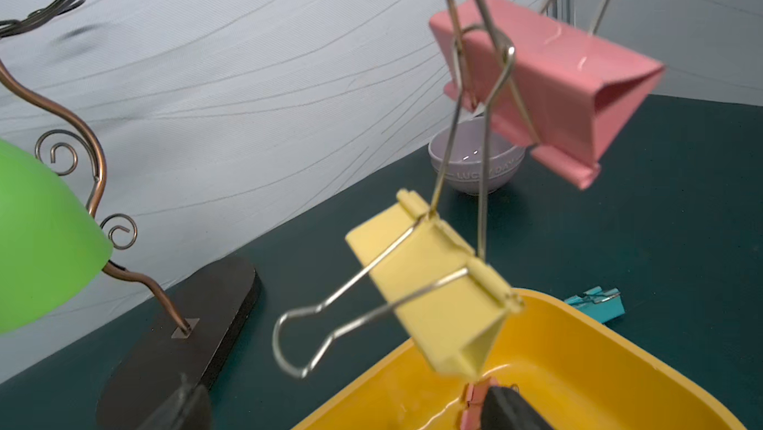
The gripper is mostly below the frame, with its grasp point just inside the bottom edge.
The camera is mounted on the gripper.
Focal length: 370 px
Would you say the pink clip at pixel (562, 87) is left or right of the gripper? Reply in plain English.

To bring the tool in line with the pink clip at pixel (562, 87), nudge it right.

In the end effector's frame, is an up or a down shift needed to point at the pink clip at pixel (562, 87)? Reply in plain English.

For pointing at the pink clip at pixel (562, 87), the required vertical shift in the tool frame is up.

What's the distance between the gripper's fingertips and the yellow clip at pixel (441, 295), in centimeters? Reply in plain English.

The yellow clip at pixel (441, 295) sits 4 centimeters from the gripper's fingertips.

